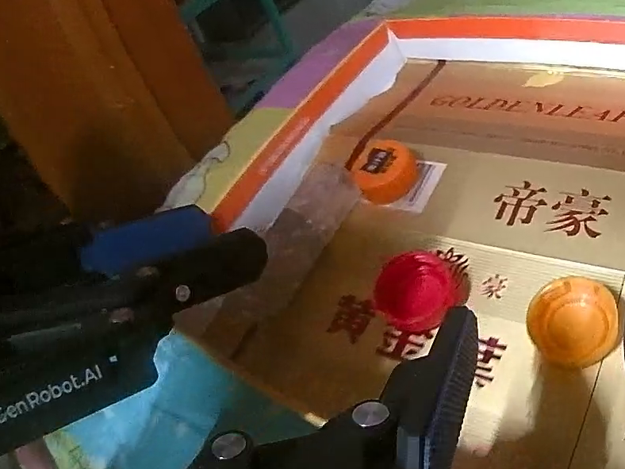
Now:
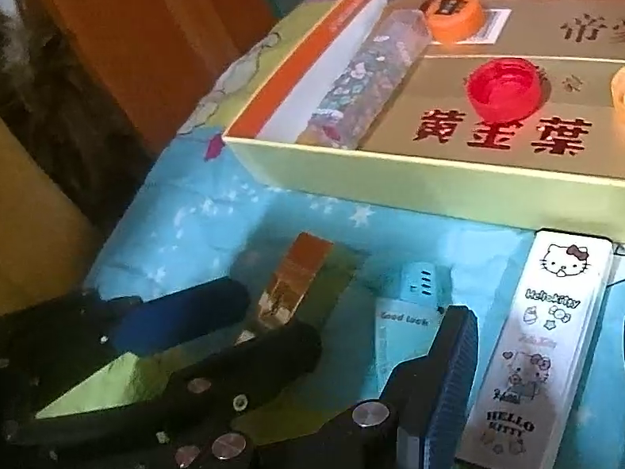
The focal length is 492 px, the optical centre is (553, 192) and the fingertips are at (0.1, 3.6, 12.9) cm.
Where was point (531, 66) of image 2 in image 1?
[451, 260]
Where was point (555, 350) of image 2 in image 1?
out of view
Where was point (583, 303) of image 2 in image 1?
out of view
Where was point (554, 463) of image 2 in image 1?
out of view
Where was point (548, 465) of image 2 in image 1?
out of view
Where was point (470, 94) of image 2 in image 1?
[380, 293]
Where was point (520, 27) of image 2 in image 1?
[452, 193]
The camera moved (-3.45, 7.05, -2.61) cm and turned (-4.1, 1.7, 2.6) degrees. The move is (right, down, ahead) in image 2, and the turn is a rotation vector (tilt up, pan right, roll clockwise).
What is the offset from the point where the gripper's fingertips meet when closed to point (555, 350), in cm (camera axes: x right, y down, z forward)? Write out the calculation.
Match in image 1: out of view, so can't triangulate
Estimated depth ~ 13.0 cm
Right of the camera = (x - centre x) * depth / focal length = (555 - 553) * 13.0 / 492 = 0.1 cm
Down from the camera = (y - centre y) * depth / focal length = (350 - 192) * 13.0 / 492 = 4.2 cm
From the fingertips = (right, down, depth) - fingertips = (0.1, 4.2, 13.0) - (0.1, 3.6, 12.9) = (0.0, 0.6, 0.1) cm
Is that point where the fingertips would close? yes
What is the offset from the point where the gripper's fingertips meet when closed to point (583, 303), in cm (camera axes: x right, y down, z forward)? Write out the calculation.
Match in image 1: out of view, so can't triangulate
Estimated depth ~ 13.8 cm
Right of the camera = (x - centre x) * depth / focal length = (583 - 553) * 13.8 / 492 = 0.8 cm
Down from the camera = (y - centre y) * depth / focal length = (303 - 192) * 13.8 / 492 = 3.1 cm
From the fingertips = (right, down, depth) - fingertips = (0.8, 3.1, 13.8) - (0.1, 3.6, 12.9) = (0.7, -0.5, 0.9) cm
Is that point where the fingertips would close? maybe
